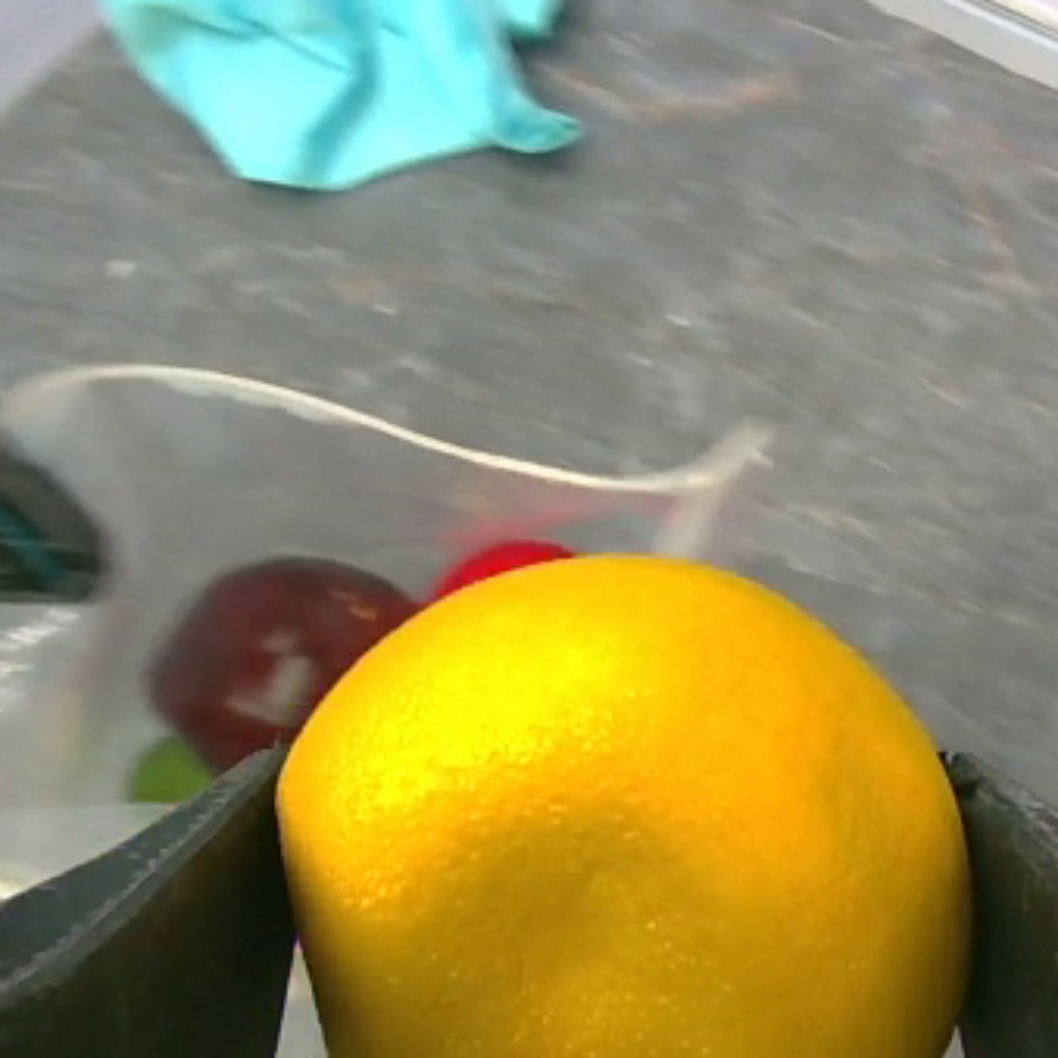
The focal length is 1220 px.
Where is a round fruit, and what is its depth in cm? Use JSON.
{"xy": [625, 853], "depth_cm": 10.8}
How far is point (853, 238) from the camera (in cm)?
51.5
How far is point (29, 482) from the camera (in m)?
0.221
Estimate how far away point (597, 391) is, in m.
0.504
